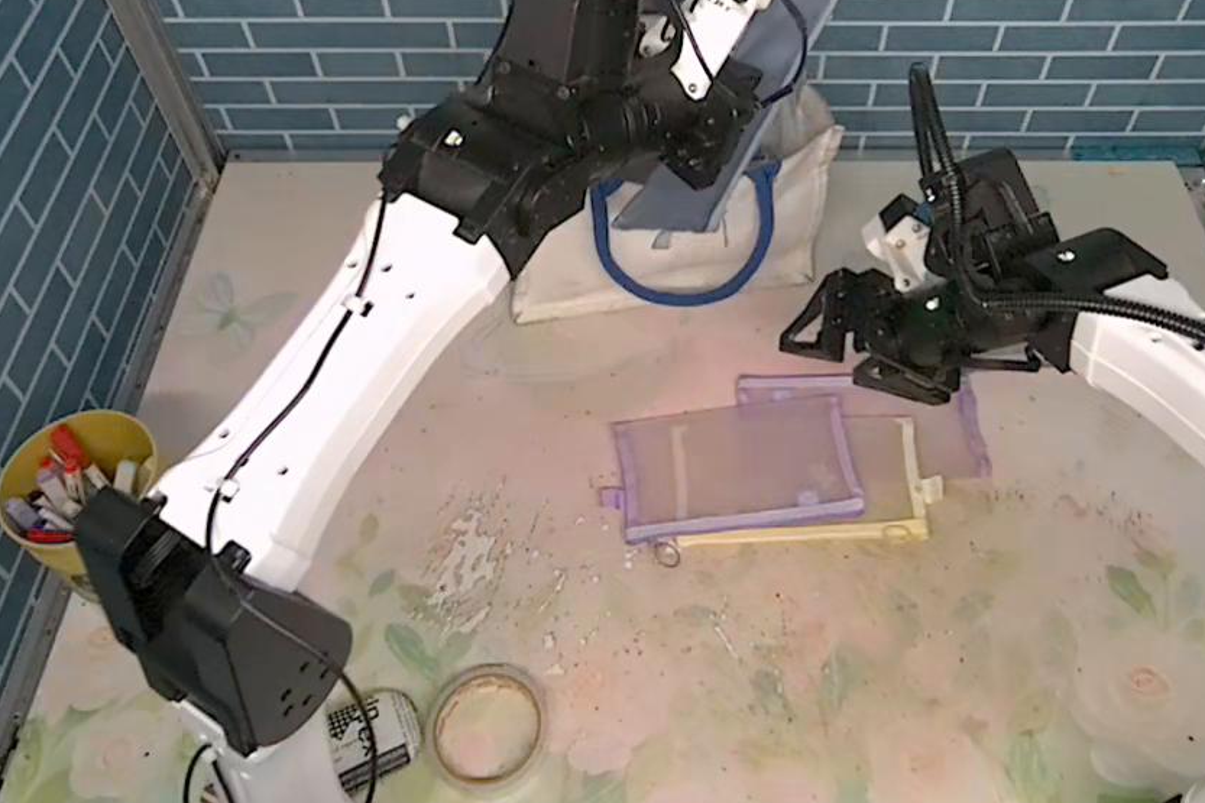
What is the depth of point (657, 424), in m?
1.01
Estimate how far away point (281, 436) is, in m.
0.46
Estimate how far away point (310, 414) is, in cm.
46.7
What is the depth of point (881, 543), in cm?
93.4
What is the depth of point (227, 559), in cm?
43.8
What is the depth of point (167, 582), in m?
0.50
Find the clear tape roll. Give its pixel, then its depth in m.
(486, 728), 0.835 m
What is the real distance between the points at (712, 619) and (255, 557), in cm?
52.7
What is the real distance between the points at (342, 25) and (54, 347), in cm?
41.8
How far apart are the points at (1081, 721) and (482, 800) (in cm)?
47.0
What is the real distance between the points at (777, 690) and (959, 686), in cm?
14.9
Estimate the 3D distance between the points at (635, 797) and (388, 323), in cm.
50.9
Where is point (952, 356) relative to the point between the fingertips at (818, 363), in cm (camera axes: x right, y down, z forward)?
7.8, -1.7, -11.1
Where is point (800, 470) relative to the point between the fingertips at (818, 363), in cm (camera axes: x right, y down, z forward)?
0.0, 11.0, 12.1
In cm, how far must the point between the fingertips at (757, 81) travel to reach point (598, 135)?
18.1
